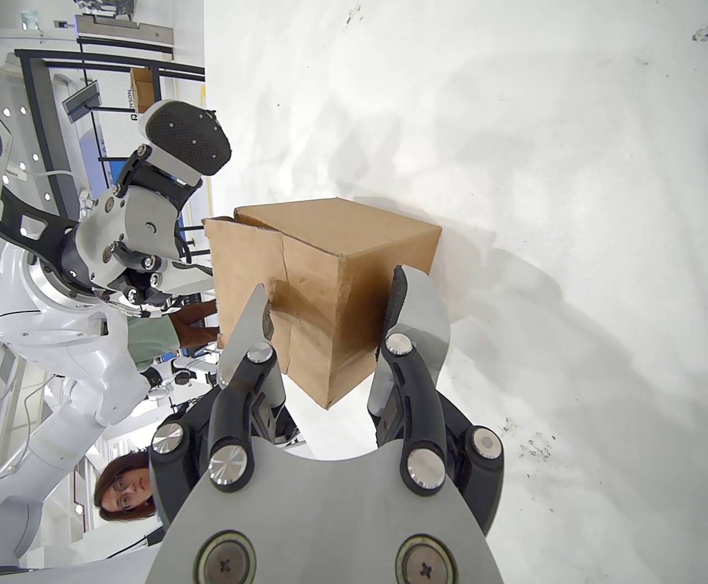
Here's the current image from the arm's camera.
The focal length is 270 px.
Input: What's the camera depth reading for the spot at pixel [264, 171], in centimetres?
Output: 31.2 cm
Input: Is the spot at pixel [60, 90] further back in the scene than the spot at pixel [400, 395]? True or false?
Output: True
Input: How far from the camera would you say the spot at pixel [441, 450] is, in centimetres?
Output: 6.0 cm
Input: Measured from the camera, is the spot at pixel [156, 12] farther than the spot at pixel [546, 324]? True or false?
Output: True
Input: Depth reading at the spot at pixel [468, 318], in centimetres?
Output: 14.0 cm
Input: how far the spot at pixel [156, 12] from the spot at pixel [546, 324]
Give it in centimetres.
Output: 498.0 cm
